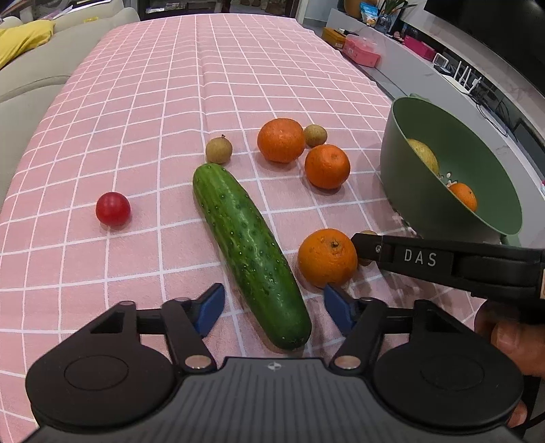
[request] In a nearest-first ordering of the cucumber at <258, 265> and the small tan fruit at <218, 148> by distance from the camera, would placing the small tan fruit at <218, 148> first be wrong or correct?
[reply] wrong
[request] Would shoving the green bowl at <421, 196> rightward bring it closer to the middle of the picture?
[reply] no
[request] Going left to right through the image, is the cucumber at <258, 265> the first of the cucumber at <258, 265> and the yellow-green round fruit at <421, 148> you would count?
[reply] yes
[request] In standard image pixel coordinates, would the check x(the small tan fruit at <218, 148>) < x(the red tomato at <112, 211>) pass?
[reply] no
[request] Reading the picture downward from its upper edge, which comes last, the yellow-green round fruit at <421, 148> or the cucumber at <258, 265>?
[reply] the cucumber
